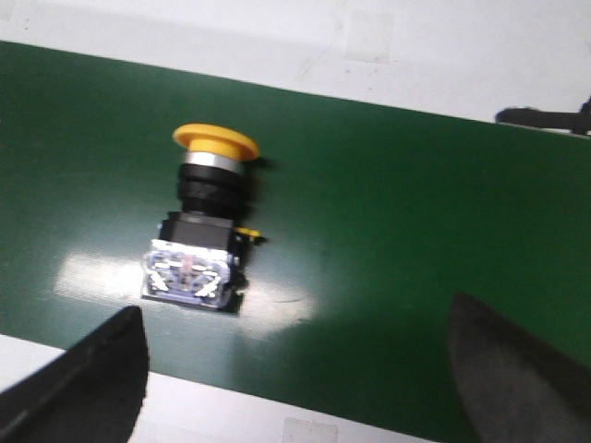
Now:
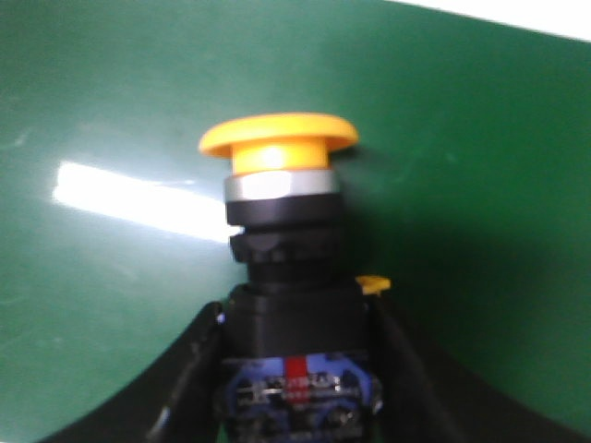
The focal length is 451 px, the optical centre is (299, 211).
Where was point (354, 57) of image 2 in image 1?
[314, 134]
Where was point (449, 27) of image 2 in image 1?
[367, 117]
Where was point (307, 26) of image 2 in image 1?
[287, 118]
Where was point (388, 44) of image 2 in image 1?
[333, 127]
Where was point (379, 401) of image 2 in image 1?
on the gripper
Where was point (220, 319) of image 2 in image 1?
on the gripper
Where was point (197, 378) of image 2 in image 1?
on the gripper
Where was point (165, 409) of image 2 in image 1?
on the gripper
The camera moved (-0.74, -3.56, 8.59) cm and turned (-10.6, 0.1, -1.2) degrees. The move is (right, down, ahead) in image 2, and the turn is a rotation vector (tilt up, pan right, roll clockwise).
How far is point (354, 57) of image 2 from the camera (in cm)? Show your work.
Same point in image 1: (314, 134)
Lens distortion: small
With the camera's turn undone = (314, 134) rotated by (10.6, -0.1, 1.2) degrees = (317, 45)
Shift in x = 317 - 354 = -37 px
Pixels from centre = 317 - 299 = 18 px
Depth = (focal length * move right - pixels from centre * move ahead) / shift = (451 * (-0.74) - 18 * 8.59) / (-37) = (-333.74 - 154.62) / (-37) = -488.36 / (-37) = 13.2 cm
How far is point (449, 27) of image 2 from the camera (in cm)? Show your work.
Same point in image 1: (367, 117)
Lens distortion: small
With the camera's turn undone = (367, 117) rotated by (10.6, -0.1, 1.2) degrees = (373, 27)
Shift in x = 373 - 449 = -76 px
Pixels from centre = 373 - 299 = 74 px
Depth = (focal length * move right - pixels from centre * move ahead) / shift = (451 * (-0.74) - 74 * 8.59) / (-76) = (-333.74 - 635.66) / (-76) = -969.4 / (-76) = 12.8 cm
